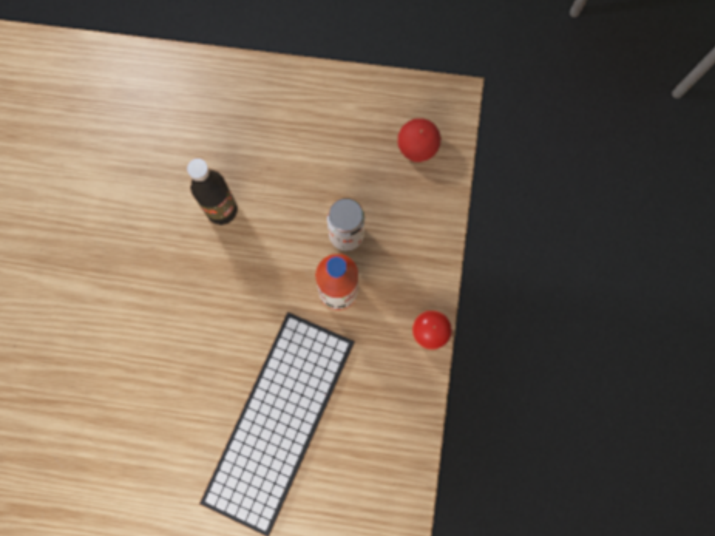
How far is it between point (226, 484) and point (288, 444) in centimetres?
12.3

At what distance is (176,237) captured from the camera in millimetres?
1400

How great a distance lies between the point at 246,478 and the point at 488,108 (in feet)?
4.571

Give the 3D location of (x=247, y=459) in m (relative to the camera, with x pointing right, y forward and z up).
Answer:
(-0.186, 1.310, -0.324)

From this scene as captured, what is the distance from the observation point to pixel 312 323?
1357 millimetres

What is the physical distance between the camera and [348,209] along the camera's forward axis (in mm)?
1275

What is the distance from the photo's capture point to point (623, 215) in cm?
221.8

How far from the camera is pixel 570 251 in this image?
2197 mm

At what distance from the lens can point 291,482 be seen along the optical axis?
130.3 cm

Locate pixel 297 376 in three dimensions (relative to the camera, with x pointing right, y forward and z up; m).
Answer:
(-0.104, 1.336, -0.186)

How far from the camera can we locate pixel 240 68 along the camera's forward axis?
4.813 ft

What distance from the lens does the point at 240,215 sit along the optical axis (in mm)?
1410

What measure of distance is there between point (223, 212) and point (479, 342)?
3.377 feet

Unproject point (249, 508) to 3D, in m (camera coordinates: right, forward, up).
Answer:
(-0.181, 1.291, -0.402)

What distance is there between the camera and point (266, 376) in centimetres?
133.5

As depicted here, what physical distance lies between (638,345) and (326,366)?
45.03 inches
